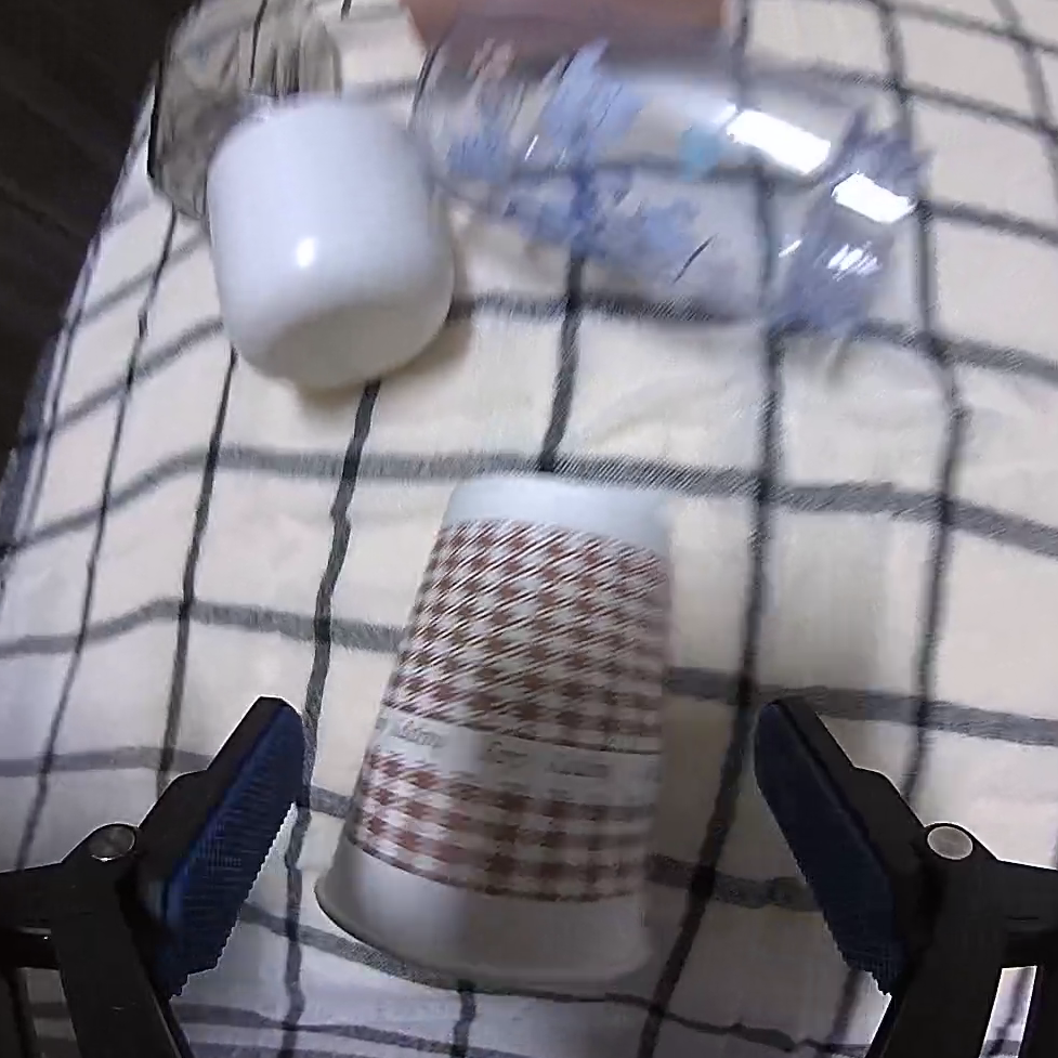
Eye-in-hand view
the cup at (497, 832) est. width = 5.5 centimetres.
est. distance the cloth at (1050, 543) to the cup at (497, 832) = 16.0 centimetres.
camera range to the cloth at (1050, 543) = 14.2 centimetres.
